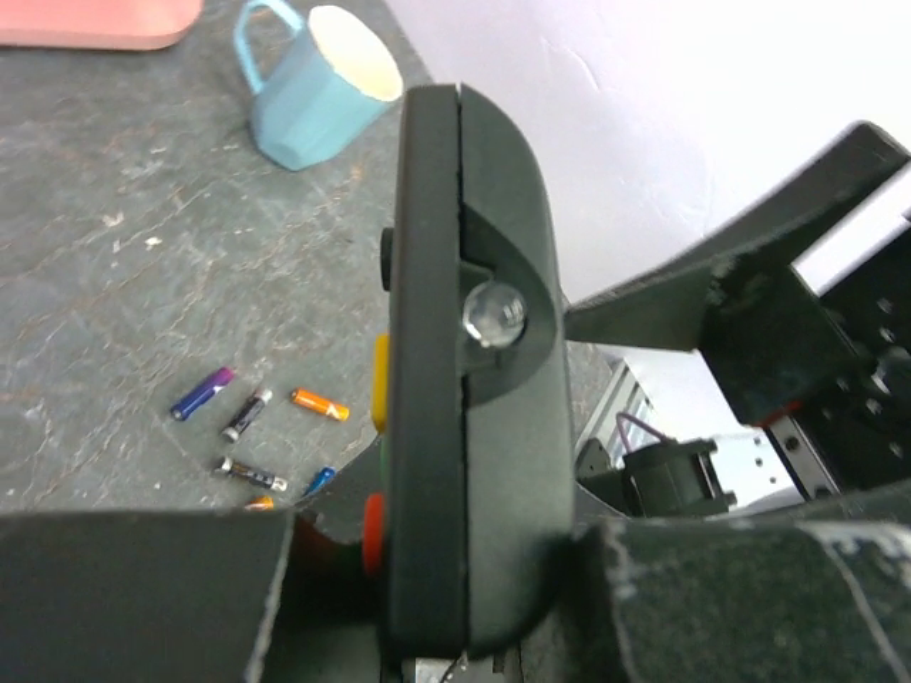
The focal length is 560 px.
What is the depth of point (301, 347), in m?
0.407
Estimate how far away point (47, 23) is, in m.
0.332
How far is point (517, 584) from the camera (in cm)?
4.8
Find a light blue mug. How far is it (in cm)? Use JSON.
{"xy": [336, 78], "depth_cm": 38.5}
